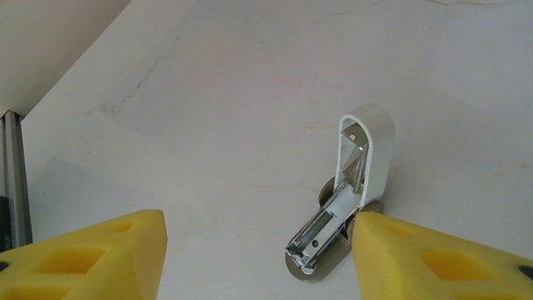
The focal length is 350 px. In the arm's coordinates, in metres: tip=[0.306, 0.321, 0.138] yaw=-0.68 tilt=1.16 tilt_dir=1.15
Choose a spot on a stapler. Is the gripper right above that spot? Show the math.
Stapler: at (349, 192)
Spot straight below the gripper: (376, 287)
Error right in the picture ≈ -0.001 m
Error up in the picture ≈ 0.044 m
Picture right, in the arm's axes = (cos(yaw), sin(yaw)) = (cos(-0.68), sin(-0.68)) = (0.778, -0.629)
Picture up, in the arm's axes = (-sin(yaw), cos(yaw)) = (0.629, 0.778)
Move = error right × picture right + error up × picture up = -0.001 × (0.778, -0.629) + 0.044 × (0.629, 0.778) = (0.027, 0.035) m
Goal = tip + move = (0.306, 0.321) + (0.027, 0.035) = (0.333, 0.356) m
Distance to move = √(0.027² + 0.035²) = 0.044 m
Lined up (within 0.02 m)? 0.044 ≥ 0.02, so no
